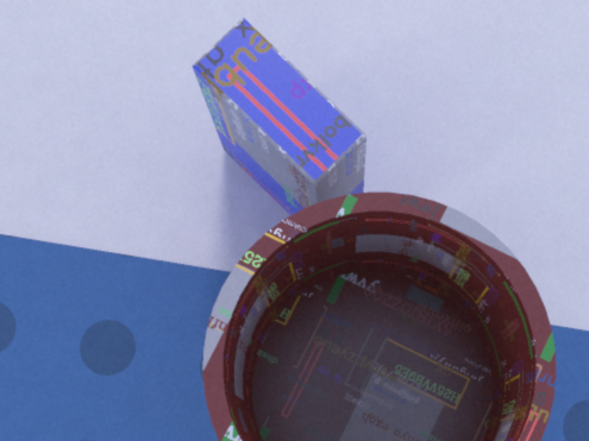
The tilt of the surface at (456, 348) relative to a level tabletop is 0°.
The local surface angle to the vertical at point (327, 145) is 90°.
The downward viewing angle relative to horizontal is 78°.
